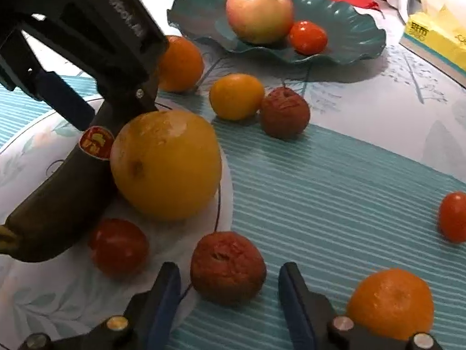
In physical terms, which is narrower: the big yellow citrus or the wrinkled dark red fruit near <227, 268>?
[a] the big yellow citrus [b] the wrinkled dark red fruit
Answer: b
The red tomato near <118, 247> needs to end up where the mandarin near <391, 303> is; how far left/right, up/down and forward/back should it go by the camera's axes?
[a] 11 cm to the left; 2 cm down; 2 cm back [b] 11 cm to the right; 2 cm down; 2 cm back
Answer: b
In which direction, left or right, would the green wavy plate near <356, 40> need to slide to be horizontally centred in this wrist-camera image?
[a] right [b] left
Answer: b
Which is it for the apple to reach the big yellow citrus: farther from the camera, or closer to it?
[a] closer [b] farther
Answer: a
Direction check: does moving the red tomato near <118, 247> to the apple mean going left or right in the image?
[a] left [b] right
Answer: b
